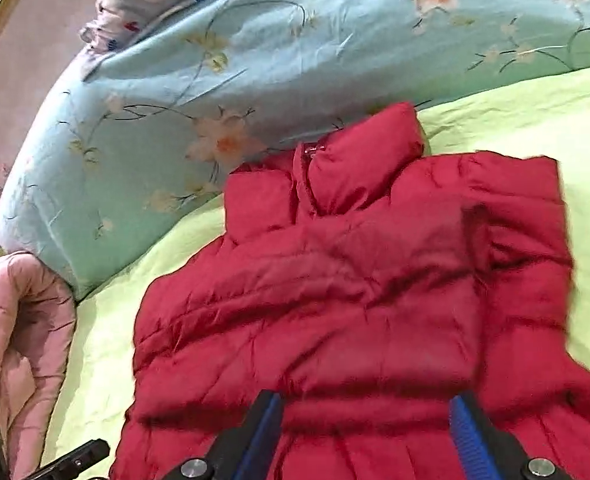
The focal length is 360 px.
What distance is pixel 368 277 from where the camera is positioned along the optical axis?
0.216 meters

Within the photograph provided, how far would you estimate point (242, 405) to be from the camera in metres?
0.247

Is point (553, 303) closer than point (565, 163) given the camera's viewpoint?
Yes

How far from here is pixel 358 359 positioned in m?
0.196

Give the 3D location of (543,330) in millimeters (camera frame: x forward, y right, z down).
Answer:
(165, 138, 47)

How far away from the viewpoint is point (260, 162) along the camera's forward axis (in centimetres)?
50.1

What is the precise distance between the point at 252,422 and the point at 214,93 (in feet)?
1.392

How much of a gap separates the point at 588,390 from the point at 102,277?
32.30 inches

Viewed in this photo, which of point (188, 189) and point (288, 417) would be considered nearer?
point (288, 417)

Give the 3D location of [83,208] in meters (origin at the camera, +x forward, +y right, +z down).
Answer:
(0.588, -0.391, -0.073)

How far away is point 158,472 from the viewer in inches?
11.77

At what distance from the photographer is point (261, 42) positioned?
1.303 ft

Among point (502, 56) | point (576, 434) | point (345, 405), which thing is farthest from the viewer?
point (502, 56)

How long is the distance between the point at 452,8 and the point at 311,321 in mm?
379

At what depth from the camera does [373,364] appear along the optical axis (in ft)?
0.621

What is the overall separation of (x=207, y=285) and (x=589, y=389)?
10.96 inches

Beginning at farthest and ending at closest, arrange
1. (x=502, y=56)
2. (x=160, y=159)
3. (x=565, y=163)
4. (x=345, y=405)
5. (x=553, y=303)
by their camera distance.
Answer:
(x=160, y=159)
(x=502, y=56)
(x=565, y=163)
(x=345, y=405)
(x=553, y=303)

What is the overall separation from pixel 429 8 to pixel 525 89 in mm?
146

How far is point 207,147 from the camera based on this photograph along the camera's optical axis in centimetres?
49.4

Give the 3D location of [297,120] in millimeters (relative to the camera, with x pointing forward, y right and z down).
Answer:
(452, -1, -153)

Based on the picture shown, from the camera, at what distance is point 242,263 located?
28.1 cm

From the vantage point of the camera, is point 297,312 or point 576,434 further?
point 297,312

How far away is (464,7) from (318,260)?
34.7 cm
